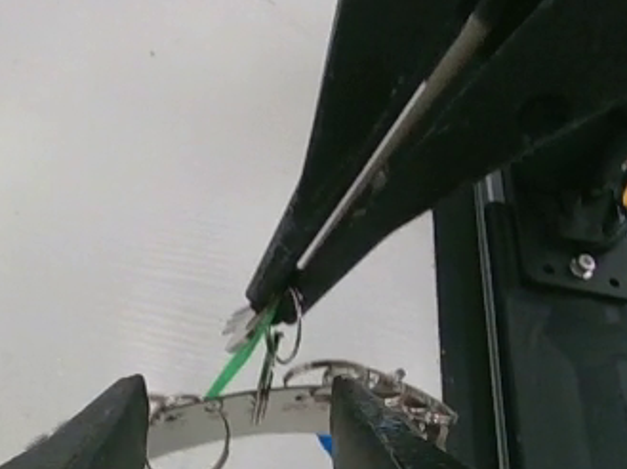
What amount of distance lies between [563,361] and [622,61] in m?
0.33

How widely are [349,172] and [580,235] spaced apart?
34.5 centimetres

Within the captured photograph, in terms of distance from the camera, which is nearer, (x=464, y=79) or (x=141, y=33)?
(x=464, y=79)

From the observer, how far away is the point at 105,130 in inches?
16.95

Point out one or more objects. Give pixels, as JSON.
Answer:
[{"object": "keyring", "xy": [296, 399]}]

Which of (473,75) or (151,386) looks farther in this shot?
(151,386)

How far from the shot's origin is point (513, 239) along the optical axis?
45.3 cm

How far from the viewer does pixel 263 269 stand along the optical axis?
0.16 m

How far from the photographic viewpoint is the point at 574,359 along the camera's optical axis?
0.41 m

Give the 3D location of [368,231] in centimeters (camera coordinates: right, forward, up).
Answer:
(1.0, 14.8, 0.0)

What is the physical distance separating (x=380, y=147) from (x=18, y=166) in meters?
0.31

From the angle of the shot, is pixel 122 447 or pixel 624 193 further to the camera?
pixel 624 193

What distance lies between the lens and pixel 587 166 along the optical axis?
0.46 meters

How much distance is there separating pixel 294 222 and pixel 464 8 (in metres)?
0.06

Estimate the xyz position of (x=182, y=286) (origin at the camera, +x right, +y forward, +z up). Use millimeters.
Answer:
(-67, 378, -27)

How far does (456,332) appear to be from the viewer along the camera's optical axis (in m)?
0.41

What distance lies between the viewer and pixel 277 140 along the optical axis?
0.46 meters

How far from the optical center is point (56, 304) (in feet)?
1.16
